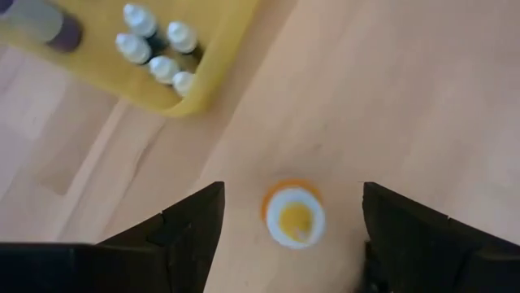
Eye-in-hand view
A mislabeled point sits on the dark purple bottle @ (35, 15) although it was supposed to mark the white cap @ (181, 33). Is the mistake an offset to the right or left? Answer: left
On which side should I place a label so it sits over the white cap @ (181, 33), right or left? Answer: left
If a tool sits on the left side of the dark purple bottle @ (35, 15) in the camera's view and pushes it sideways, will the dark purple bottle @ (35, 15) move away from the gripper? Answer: no
